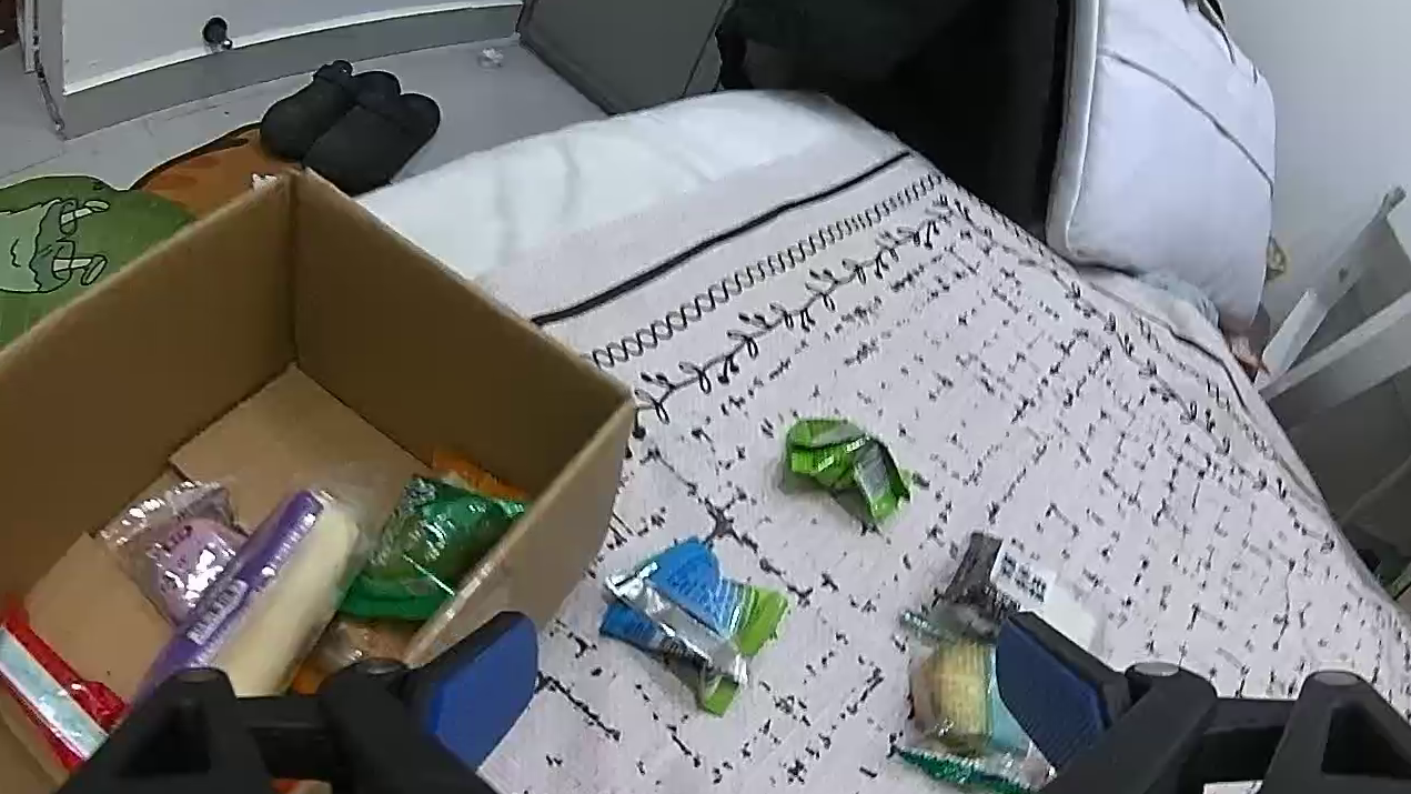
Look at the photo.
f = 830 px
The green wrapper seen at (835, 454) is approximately 3.0 cm in width.
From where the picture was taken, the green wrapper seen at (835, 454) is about 34.4 cm away.
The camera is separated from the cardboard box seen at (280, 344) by 27.3 cm.
